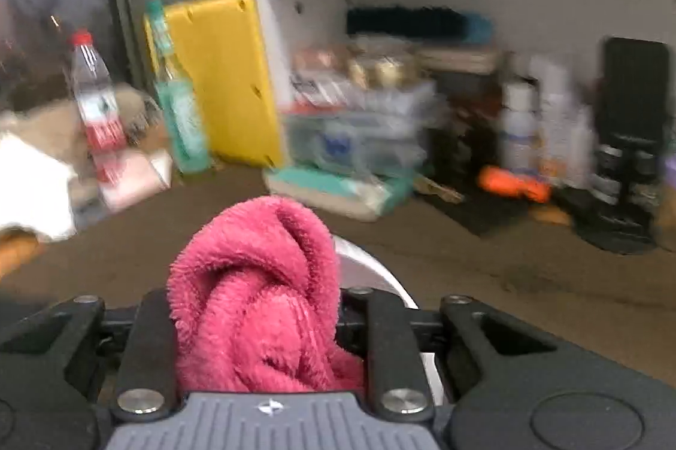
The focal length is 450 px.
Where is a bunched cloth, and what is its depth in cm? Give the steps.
Location: (255, 284)
Endpoints: (170, 311), (340, 289)
Size in the image = sqrt((340 - 170)^2 + (311 - 289)^2) = 171 px
Physical size: about 3.6 cm
Distance = focal length * physical size / size in the image = 450 * 3.6 / 171 = 9.5 cm
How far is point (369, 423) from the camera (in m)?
0.054
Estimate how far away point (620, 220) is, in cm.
29.9
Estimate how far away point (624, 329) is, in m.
0.219
